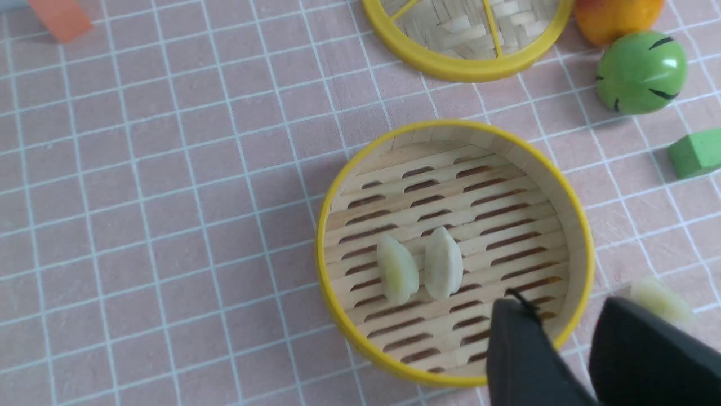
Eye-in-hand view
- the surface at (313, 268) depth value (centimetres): 44.5
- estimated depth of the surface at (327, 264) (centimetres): 41.0
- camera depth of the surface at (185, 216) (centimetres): 44.9
